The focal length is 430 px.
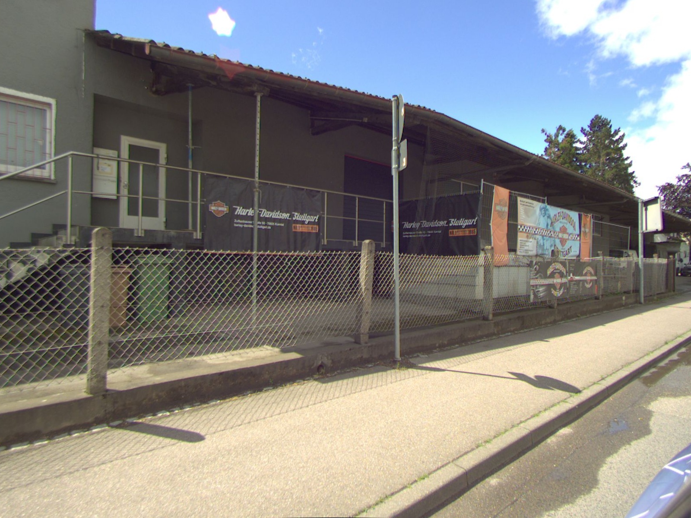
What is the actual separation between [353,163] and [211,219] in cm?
620

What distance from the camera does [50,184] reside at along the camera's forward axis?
7.42 metres

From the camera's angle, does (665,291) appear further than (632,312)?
Yes

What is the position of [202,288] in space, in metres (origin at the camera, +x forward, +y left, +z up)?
(9.38, 3.16, -0.62)

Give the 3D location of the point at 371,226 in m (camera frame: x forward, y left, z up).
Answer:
(13.60, -0.82, 0.98)

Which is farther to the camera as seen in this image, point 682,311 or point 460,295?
point 682,311

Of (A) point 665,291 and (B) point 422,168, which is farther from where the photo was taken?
(A) point 665,291

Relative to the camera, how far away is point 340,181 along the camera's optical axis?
1209 cm

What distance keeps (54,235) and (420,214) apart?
7522mm

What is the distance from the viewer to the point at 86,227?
7.80m

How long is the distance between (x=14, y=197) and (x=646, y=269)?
16836mm

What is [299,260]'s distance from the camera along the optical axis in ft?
36.7

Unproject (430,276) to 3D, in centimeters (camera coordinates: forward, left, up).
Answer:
(1035, -202, -40)

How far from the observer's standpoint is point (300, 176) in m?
11.2

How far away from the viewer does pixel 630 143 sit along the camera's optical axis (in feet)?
207

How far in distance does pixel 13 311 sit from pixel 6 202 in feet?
5.80

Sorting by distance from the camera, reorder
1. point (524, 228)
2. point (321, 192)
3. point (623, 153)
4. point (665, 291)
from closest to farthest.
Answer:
point (321, 192), point (524, 228), point (665, 291), point (623, 153)

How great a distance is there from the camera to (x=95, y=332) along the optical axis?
19.8 feet

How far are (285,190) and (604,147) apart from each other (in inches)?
2669

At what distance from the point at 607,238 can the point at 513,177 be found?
14458 mm

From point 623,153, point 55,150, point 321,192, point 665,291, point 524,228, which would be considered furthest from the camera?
point 623,153

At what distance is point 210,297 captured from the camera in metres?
9.50

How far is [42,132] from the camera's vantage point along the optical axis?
749cm
